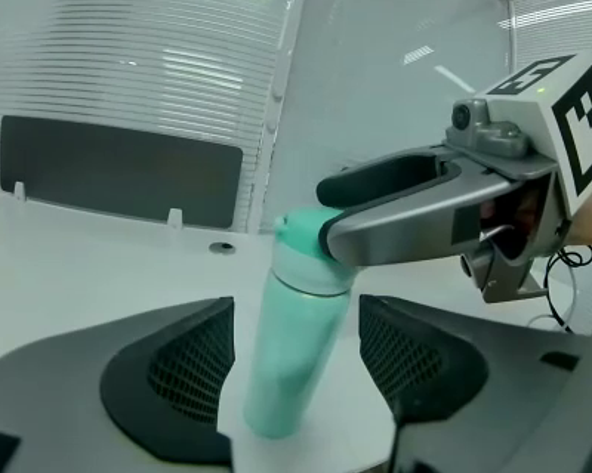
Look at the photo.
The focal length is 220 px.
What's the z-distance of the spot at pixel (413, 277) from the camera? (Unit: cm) Relative to the camera, the spot at pixel (413, 277) sits at a depth of 60.2 centimeters.
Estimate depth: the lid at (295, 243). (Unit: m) The lid at (295, 243) lies at roughly 0.130 meters from the camera.
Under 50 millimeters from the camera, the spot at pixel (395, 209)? no
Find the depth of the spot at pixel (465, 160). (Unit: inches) The range from the camera to the spot at pixel (465, 160) is 4.4 inches.
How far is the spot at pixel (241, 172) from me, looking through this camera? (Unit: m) Measured from the camera, the spot at pixel (241, 172) is 0.626 meters away.
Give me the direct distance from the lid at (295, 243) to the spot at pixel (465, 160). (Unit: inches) Taking depth into account, the lid at (295, 243) and the spot at pixel (465, 160) are 4.6 inches apart.
